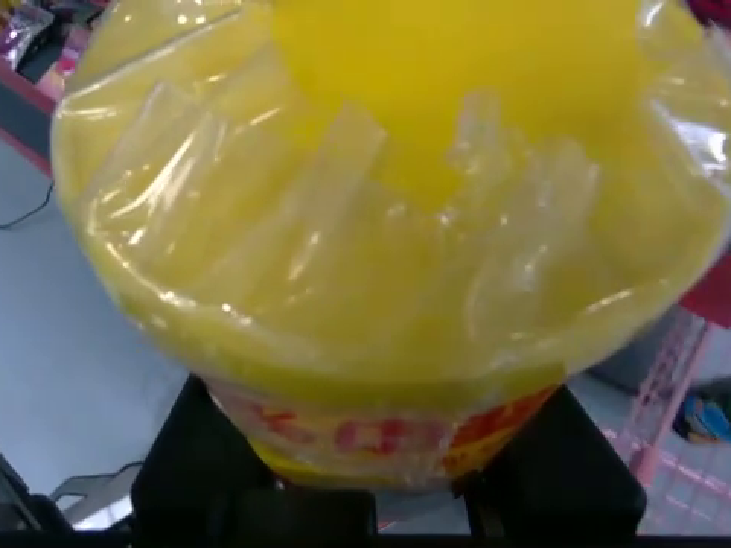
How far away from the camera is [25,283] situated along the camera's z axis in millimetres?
1254

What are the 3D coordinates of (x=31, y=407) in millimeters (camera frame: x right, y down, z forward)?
(-816, 326, 1144)

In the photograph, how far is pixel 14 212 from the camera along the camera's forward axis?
1.317 meters

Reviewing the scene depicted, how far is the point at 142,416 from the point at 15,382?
0.347 meters

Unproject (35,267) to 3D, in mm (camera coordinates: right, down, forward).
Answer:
(-893, -18, 1271)

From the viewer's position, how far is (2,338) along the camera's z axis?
120.2 centimetres

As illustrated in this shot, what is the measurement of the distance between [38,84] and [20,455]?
84.5 cm

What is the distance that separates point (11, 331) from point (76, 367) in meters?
0.219

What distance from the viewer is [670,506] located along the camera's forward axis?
3.481 feet

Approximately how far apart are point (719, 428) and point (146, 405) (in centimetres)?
108.2

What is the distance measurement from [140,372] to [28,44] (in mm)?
743

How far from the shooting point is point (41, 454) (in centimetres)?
110.9

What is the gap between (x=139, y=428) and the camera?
1.130 meters

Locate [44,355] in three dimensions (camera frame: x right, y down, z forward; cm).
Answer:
(-80.8, 20.6, 118.6)

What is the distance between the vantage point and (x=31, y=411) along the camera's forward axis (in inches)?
44.88

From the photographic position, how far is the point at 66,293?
1245mm

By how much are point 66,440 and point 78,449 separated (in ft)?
0.129

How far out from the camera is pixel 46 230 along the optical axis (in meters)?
1.313
